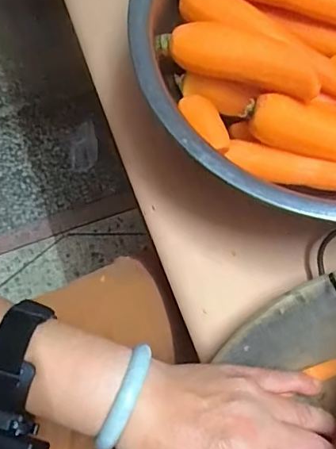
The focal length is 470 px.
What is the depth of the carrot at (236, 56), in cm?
37.4
